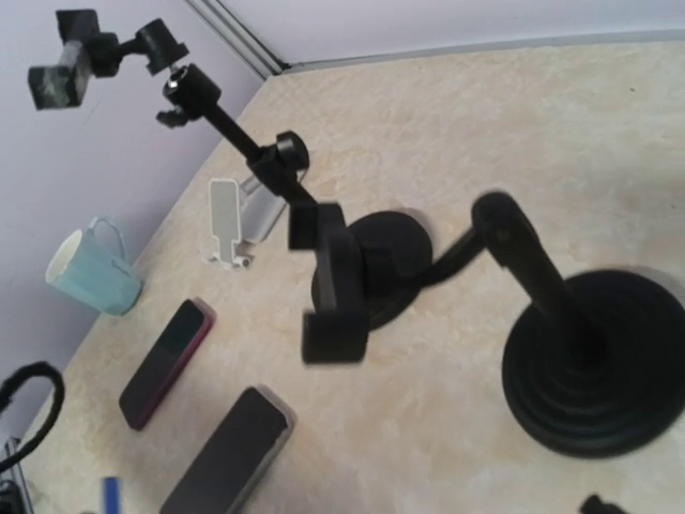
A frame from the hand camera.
What's the camera depth reading for the surface at (120, 394)?
23.9 in
I'd like the distance from the camera to the surface at (365, 274).
8.2 in
Is the surface at (325, 480) less than 8 in from the camera?
No
Need depth of the surface at (259, 104) from the camera.
32.4 in
Determine whether the surface at (293, 177) or the surface at (102, 314) is closer to the camera.
The surface at (293, 177)
What is the distance between the surface at (325, 480) and the surface at (293, 177), measured point to point?
8.3 in
For this image, determine the depth of the surface at (273, 136).
28.4 in
